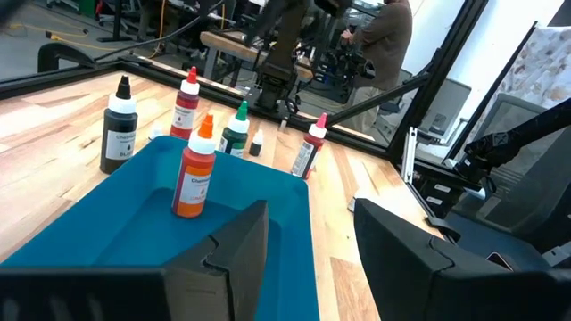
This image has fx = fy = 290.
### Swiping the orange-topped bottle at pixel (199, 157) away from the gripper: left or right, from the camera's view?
left

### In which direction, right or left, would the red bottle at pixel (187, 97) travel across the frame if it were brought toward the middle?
right

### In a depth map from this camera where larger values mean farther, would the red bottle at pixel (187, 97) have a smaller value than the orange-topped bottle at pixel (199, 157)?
no

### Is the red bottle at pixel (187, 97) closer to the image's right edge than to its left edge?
no

